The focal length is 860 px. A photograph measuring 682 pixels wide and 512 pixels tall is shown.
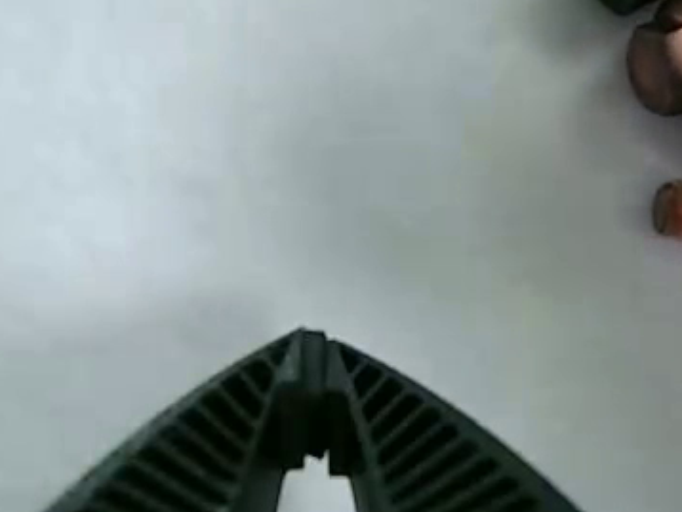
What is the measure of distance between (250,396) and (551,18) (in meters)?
0.085

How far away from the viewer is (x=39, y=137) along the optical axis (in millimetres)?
149

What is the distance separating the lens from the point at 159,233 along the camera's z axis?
0.147 meters

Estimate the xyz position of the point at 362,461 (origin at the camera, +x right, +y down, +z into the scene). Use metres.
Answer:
(0.003, 0.025, 0.103)

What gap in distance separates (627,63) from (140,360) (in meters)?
0.097

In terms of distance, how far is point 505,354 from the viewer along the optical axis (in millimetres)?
143

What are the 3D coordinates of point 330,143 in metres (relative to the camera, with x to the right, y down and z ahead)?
(-0.002, -0.019, 0.148)

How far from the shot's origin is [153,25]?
0.151 metres

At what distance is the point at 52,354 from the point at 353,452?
0.202 ft

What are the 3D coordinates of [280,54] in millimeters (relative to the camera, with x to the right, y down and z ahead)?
(-10, -35, 150)

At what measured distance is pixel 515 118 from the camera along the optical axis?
14.8cm

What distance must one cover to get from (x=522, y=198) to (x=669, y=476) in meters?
0.052

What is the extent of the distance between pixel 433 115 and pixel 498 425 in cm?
5.4

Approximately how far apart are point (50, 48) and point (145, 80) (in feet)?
0.058

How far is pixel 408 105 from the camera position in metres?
0.149

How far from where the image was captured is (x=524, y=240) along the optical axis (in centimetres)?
14.6

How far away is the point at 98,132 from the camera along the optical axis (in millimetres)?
149

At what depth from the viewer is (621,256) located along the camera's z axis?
14.5cm
